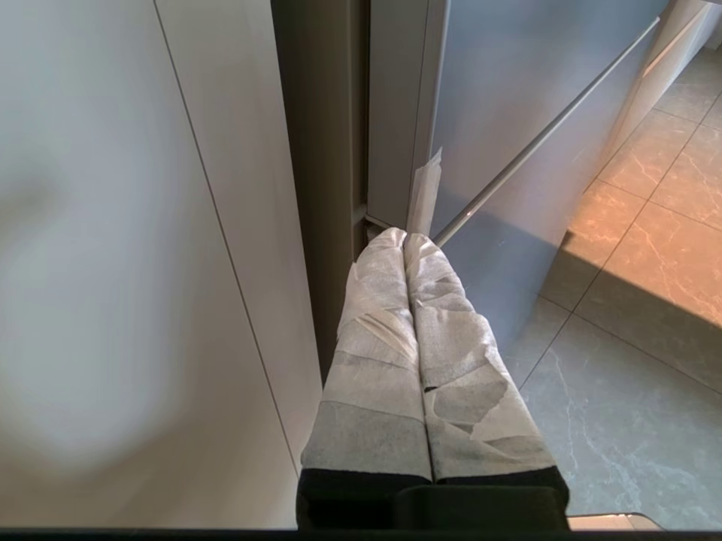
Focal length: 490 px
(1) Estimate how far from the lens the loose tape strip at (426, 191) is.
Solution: 12.1in.
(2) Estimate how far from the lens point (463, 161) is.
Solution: 13.3in.
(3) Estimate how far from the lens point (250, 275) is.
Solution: 13.3in.
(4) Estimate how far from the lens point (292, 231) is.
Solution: 14.3in.
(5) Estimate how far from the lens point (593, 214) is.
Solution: 62.2in.
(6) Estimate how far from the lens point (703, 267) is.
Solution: 56.8in.
